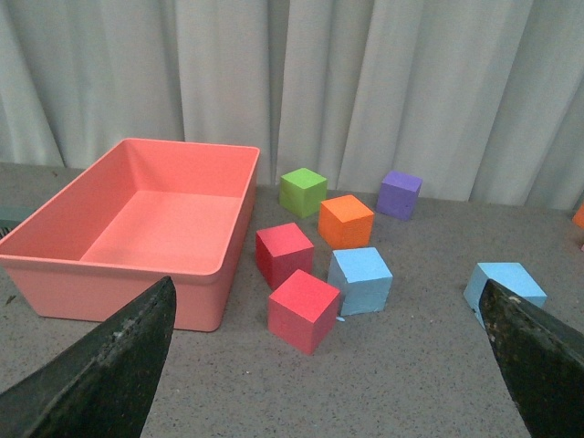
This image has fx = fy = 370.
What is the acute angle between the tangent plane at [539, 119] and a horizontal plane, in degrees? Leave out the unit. 89
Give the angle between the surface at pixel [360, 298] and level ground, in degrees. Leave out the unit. 88
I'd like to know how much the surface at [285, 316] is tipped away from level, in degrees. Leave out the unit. 88
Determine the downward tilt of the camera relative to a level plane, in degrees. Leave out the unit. 33
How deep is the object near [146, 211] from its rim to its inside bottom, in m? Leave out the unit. 0.102
